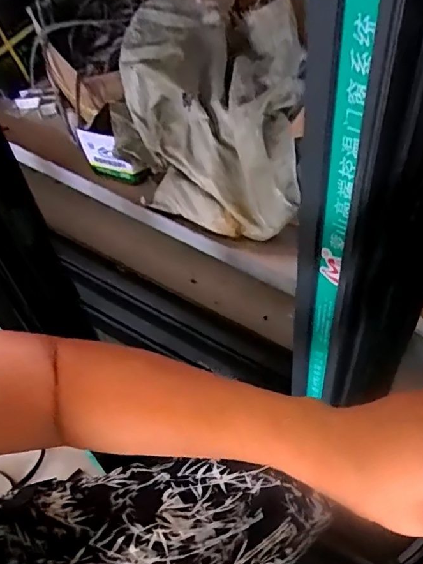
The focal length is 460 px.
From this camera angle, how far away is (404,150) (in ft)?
1.141

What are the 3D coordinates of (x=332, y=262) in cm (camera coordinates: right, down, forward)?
(10.5, -1.4, 40.1)

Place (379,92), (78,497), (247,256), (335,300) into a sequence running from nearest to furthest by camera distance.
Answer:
1. (379,92)
2. (335,300)
3. (78,497)
4. (247,256)

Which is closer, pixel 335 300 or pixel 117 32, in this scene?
pixel 335 300

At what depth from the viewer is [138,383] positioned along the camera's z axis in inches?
12.09

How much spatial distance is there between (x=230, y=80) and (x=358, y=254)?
2.059 ft

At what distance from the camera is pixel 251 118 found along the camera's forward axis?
88.0 centimetres

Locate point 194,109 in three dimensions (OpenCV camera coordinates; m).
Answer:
(-0.014, -0.276, 0.925)

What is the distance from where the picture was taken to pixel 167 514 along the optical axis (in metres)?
0.483

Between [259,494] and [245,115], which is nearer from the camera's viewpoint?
[259,494]

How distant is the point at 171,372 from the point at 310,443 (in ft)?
0.390

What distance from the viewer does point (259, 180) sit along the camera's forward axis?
861 millimetres

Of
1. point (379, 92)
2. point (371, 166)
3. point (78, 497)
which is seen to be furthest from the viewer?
point (78, 497)

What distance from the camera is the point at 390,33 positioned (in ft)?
0.946

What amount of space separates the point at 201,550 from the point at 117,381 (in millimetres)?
285

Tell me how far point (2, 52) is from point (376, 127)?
1.244m

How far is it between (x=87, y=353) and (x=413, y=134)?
0.276m

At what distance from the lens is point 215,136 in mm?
907

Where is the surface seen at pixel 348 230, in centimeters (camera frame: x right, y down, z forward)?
(10.9, -3.8, 37.1)

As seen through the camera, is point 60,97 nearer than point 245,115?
No

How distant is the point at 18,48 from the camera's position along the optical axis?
136.8 cm

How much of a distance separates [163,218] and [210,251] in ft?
0.361

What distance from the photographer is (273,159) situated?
835mm
